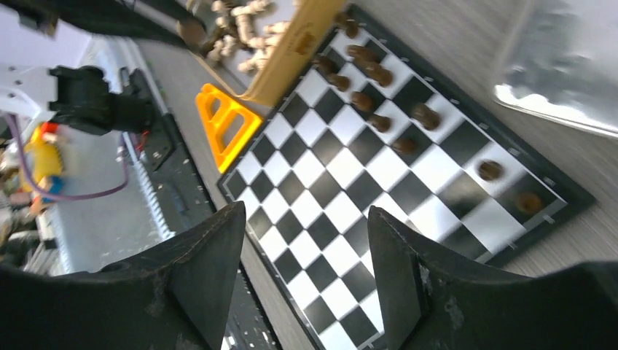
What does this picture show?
It shows a gripper's view of a chessboard with brown pieces on it, beside an open container of lighter pieces and a bright yellow-orange object.
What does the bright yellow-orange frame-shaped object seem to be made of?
It looks like plastic.
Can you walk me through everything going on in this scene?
A black-and-white chessboard lies on a greyish surface, with a number of brown pieces gathered towards one end and two dark gripper fingers in the foreground. Next to it are an open container holding lighter pieces, a bright yellow-orange frame-shaped object and a pale, translucent item in the upper right corner. On the left, blurry mechanical equipment and colourful objects sit above a speckled floor.
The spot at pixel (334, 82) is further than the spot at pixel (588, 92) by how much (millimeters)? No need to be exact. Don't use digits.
seventy-nine millimetres
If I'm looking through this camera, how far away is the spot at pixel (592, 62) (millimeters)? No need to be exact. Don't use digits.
two hundred thirty-four millimetres
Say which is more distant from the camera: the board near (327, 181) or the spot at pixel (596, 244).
the board near (327, 181)
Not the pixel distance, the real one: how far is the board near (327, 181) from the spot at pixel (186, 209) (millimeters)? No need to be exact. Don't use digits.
two hundred sixty-six millimetres
